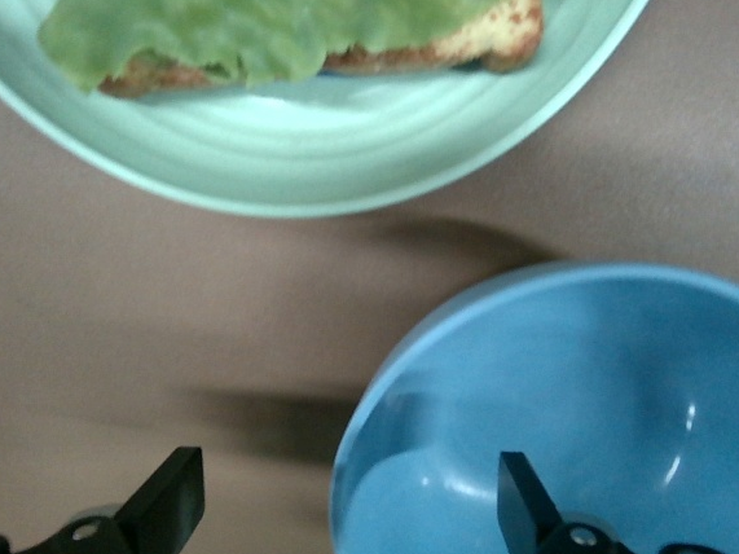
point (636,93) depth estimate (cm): 15
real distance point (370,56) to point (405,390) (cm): 10
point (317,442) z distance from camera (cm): 19
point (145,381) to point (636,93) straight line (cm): 19
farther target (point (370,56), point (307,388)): point (307,388)
